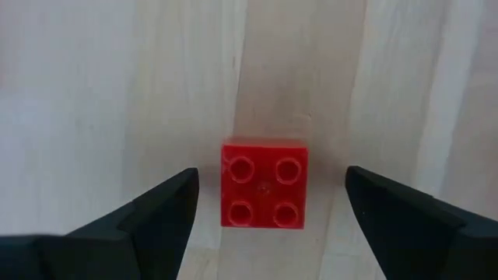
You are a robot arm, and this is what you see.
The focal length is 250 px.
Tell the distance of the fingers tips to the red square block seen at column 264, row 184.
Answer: 19 mm
